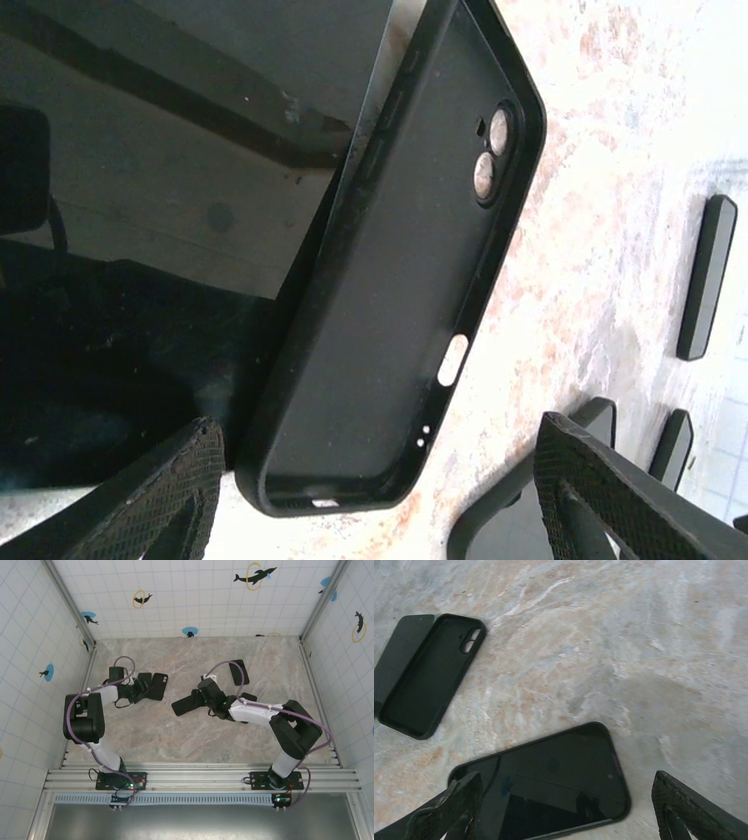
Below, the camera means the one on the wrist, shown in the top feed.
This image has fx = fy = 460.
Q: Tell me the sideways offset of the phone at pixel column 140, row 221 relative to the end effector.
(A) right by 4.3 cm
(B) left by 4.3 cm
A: B
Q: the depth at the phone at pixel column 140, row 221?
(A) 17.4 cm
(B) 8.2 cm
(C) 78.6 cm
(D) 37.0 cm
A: B
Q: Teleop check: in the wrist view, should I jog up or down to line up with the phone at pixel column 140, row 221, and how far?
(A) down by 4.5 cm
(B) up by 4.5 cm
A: B
